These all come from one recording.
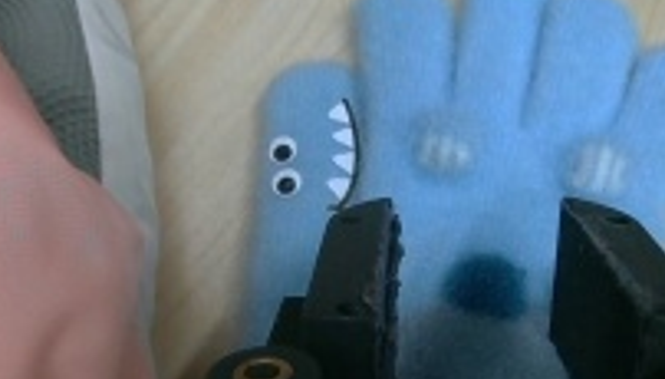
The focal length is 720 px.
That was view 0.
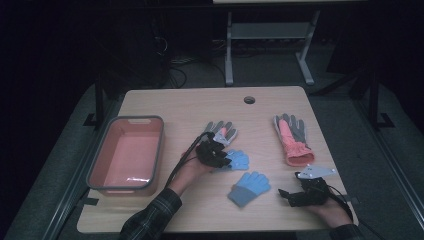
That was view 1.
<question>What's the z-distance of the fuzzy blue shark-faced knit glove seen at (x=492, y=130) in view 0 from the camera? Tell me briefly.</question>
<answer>Close to 13.3 centimetres.</answer>
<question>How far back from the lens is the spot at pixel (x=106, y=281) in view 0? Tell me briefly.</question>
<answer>Roughly 9.3 centimetres.</answer>
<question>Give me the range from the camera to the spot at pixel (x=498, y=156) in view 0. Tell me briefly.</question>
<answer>Maybe 13.0 centimetres.</answer>
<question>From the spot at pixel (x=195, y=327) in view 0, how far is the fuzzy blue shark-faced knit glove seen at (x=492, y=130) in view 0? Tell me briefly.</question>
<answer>Looks like 6.5 centimetres.</answer>
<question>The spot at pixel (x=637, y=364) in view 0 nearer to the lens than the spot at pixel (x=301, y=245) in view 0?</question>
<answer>yes</answer>
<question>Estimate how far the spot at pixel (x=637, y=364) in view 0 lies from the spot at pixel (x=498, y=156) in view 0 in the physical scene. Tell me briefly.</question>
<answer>I'd say 6.5 centimetres.</answer>
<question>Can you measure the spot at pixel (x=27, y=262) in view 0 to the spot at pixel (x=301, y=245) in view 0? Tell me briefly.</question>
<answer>Close to 4.9 centimetres.</answer>
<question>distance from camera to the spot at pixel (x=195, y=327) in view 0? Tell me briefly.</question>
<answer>About 13.1 centimetres from the camera.</answer>
